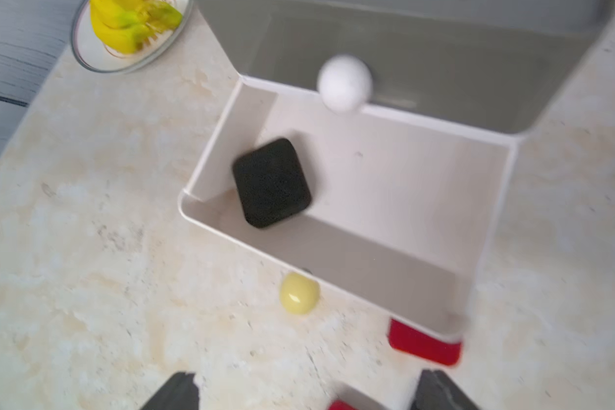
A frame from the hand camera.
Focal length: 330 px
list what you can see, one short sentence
A grey and white drawer unit, a black block, a white knob, a small yellow round thing, some red pieces and a clear bowl with something yellow in it.
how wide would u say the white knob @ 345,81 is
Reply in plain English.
Somewhere near 29 mm.
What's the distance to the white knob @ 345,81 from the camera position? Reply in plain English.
Around 170 mm.
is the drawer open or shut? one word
Open
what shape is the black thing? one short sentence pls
It's a block with rounded corners.
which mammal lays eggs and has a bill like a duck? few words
The platypus
